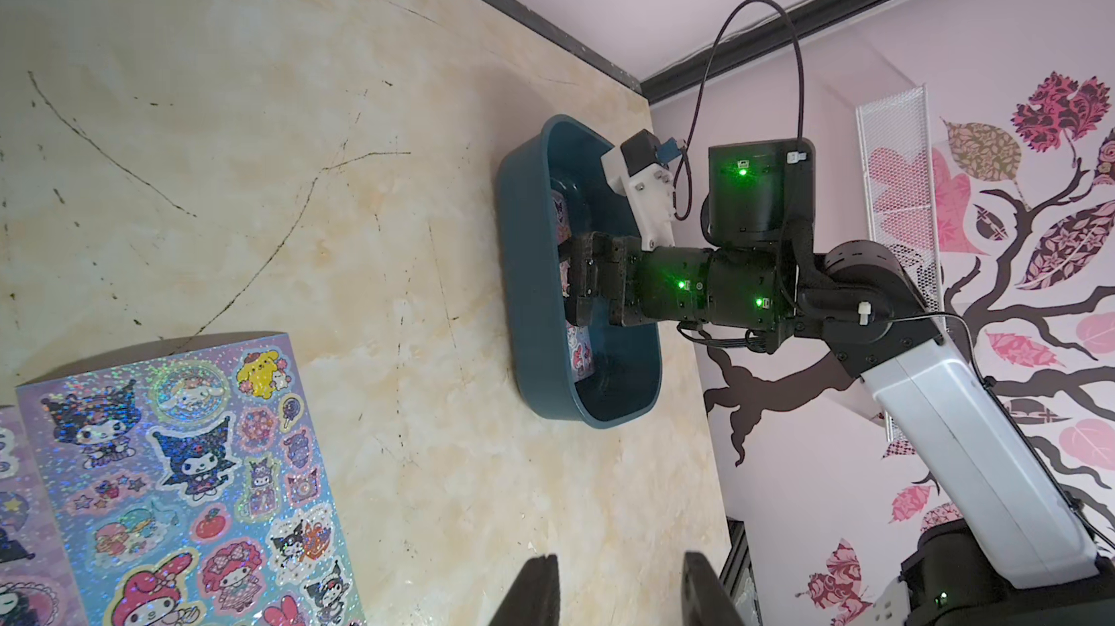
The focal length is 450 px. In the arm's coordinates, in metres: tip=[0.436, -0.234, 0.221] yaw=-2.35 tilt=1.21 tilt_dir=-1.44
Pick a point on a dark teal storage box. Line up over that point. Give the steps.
Dark teal storage box: pixel (527, 177)
Going straight down, the gripper lands at: (219, 546)
Offset right in the picture ≈ 0.115 m
Offset up in the picture ≈ 0.234 m
Picture right, in the arm's axes = (cos(yaw), sin(yaw)) = (cos(-2.35), sin(-2.35)) = (-0.703, -0.711)
Picture up, in the arm's axes = (-sin(yaw), cos(yaw)) = (0.711, -0.703)
Move = offset right * picture right + offset up * picture up = 0.115 * (-0.703, -0.711) + 0.234 * (0.711, -0.703) = (0.086, -0.246) m
New position = tip + move = (0.436, -0.234) + (0.086, -0.246) = (0.522, -0.480) m
Distance to move = sqrt(0.086^2 + (-0.246)^2) = 0.261 m
Lined up before moving (within 0.02 m)? 0.261 >= 0.02, so no
